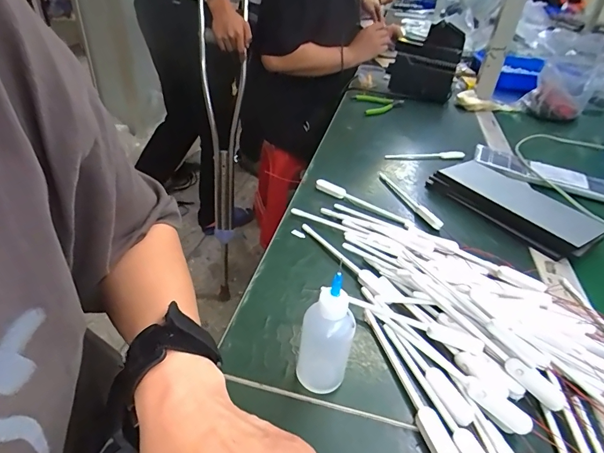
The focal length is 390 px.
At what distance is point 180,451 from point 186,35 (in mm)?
1158

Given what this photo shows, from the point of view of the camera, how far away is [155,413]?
210 millimetres

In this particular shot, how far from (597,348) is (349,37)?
3.586ft

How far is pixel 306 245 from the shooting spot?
447 millimetres

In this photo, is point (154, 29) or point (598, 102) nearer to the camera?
point (598, 102)

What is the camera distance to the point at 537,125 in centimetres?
86.3

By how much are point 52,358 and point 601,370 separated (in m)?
0.393

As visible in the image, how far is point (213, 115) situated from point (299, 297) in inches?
34.48

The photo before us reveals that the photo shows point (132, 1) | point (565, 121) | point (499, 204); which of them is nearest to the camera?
point (499, 204)

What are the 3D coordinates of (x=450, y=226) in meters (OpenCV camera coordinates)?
(0.197, 0.000, 0.514)

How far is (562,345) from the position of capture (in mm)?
315

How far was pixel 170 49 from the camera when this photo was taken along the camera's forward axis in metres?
1.157

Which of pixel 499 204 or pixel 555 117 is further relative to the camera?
pixel 555 117

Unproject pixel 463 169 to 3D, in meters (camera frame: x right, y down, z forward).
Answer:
(0.236, -0.083, 0.566)

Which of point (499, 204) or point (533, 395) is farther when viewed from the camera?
point (499, 204)

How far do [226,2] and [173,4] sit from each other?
19.2 cm

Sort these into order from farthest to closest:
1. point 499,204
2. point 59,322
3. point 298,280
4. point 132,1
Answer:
point 132,1, point 499,204, point 298,280, point 59,322

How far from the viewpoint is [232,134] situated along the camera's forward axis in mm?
1149

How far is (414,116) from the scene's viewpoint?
0.832 m

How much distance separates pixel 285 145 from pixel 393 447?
1152mm

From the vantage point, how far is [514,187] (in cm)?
55.8

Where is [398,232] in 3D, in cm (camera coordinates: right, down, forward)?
(11.3, 0.7, 45.5)

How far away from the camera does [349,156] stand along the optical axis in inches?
28.21
